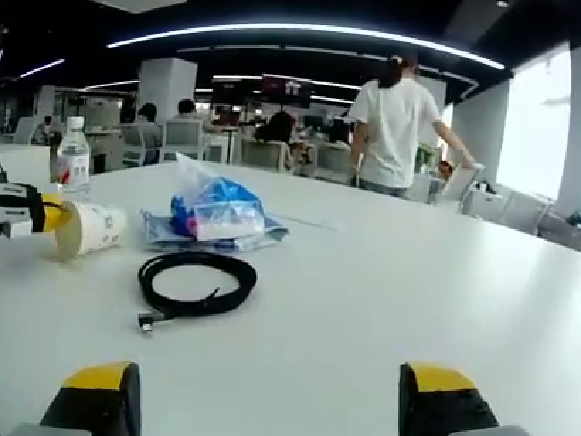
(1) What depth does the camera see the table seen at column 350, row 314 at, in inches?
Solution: 12.0in
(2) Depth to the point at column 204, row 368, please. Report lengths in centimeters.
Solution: 19.9cm
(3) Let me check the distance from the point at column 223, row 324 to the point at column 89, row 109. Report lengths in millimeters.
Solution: 6326mm
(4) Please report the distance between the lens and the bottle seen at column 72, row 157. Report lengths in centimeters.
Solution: 39.2cm
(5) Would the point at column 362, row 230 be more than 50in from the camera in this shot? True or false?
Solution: false
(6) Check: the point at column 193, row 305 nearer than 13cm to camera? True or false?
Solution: false
